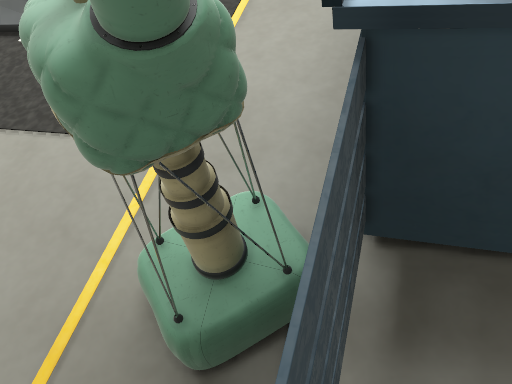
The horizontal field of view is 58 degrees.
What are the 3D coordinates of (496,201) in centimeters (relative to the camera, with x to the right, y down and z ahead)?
(66.6, 2.6, 128.3)

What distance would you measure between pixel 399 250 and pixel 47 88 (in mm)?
1219

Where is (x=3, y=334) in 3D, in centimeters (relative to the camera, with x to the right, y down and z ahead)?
(-88.8, 50.1, 162.8)

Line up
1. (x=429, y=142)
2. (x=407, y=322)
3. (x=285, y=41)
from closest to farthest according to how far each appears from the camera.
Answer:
(x=429, y=142) < (x=407, y=322) < (x=285, y=41)

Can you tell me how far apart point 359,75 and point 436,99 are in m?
0.239

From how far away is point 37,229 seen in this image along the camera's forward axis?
1923mm

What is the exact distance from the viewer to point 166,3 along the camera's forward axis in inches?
25.39

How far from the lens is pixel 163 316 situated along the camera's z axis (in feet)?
4.411

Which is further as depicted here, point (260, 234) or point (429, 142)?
point (260, 234)

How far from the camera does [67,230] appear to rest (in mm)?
1889

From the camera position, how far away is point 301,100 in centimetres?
214.8

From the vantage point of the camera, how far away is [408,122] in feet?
3.781

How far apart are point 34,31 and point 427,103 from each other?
2.756 feet

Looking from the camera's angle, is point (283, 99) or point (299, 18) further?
point (299, 18)

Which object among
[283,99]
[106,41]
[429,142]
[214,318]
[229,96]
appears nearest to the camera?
[106,41]

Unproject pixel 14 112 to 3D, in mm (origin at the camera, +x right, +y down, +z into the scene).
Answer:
(-1300, -428, 2492)

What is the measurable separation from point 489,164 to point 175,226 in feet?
2.750

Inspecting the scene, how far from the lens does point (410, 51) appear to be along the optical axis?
1.001 meters

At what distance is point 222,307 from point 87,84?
805 mm

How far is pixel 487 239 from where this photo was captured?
1.420 metres

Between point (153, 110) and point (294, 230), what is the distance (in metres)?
0.787

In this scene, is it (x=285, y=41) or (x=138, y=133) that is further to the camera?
(x=285, y=41)

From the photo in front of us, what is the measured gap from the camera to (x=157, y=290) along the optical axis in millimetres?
1395
